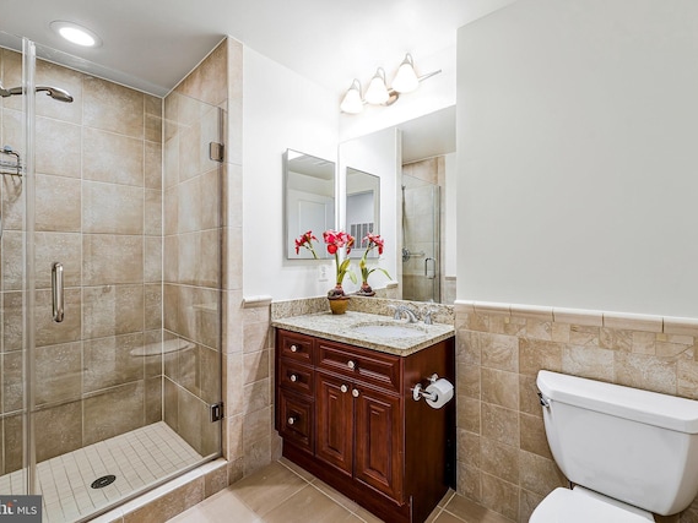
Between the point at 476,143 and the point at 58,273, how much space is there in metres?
2.15

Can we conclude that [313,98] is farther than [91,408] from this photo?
Yes

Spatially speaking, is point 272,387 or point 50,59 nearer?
point 50,59

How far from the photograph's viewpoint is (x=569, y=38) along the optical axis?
4.51 ft

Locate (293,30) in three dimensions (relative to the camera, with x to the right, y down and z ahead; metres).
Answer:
(-0.29, -1.21, 1.71)

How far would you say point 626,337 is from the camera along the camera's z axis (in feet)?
4.12

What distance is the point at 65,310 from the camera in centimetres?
170

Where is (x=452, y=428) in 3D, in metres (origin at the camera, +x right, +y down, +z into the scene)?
(0.53, 0.85, 1.67)

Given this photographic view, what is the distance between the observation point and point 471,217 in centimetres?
164

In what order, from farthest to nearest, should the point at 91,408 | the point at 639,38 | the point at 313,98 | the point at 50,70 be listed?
the point at 313,98
the point at 91,408
the point at 50,70
the point at 639,38

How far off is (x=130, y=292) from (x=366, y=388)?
153 centimetres

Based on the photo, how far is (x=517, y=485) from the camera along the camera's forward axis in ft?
4.84

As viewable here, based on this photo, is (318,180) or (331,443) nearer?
(331,443)

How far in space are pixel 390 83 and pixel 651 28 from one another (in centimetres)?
125

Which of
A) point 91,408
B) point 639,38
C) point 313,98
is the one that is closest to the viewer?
point 639,38

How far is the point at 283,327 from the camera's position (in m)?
1.87

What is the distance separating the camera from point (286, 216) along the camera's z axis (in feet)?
6.72

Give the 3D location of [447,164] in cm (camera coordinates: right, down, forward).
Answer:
(54, -53, 179)

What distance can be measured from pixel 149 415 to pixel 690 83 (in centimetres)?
300

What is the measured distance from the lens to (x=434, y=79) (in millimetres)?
1854

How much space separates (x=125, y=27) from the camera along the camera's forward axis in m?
1.66

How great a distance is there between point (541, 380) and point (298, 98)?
6.73ft

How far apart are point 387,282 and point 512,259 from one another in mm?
820
